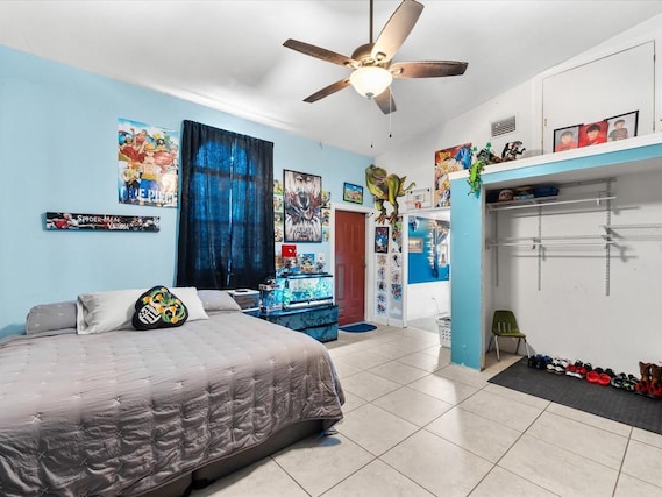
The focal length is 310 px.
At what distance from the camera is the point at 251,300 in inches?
141

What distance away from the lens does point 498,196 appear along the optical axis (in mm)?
3632

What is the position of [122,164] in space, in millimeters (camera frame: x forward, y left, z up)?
(2988, 2018, 812)

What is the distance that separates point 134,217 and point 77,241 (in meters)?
0.50

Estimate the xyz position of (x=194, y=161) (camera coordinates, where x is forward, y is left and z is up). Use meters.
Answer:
(3.40, 1.50, 0.96)

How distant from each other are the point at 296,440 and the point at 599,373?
3.03m

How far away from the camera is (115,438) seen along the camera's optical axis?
4.41 ft

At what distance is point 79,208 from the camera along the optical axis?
2771 mm

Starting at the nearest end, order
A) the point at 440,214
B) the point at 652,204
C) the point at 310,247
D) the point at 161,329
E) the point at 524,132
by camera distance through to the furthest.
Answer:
1. the point at 161,329
2. the point at 652,204
3. the point at 524,132
4. the point at 310,247
5. the point at 440,214

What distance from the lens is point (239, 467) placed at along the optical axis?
1787 millimetres

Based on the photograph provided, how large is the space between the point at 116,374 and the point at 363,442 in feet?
5.03

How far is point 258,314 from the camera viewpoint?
12.3ft

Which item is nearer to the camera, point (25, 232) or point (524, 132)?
point (25, 232)

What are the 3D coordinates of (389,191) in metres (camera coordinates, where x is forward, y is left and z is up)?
(5.03, -0.95, 0.93)

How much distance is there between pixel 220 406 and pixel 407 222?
395cm

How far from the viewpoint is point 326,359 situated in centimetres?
213

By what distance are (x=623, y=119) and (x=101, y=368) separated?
4.60 meters

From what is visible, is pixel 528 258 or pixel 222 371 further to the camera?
pixel 528 258

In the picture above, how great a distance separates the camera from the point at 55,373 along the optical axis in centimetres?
156

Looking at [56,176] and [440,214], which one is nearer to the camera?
[56,176]

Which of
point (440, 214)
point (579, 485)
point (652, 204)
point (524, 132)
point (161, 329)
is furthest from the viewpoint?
point (440, 214)

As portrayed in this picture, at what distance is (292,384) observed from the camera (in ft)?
6.37

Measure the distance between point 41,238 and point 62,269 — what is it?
0.99 ft
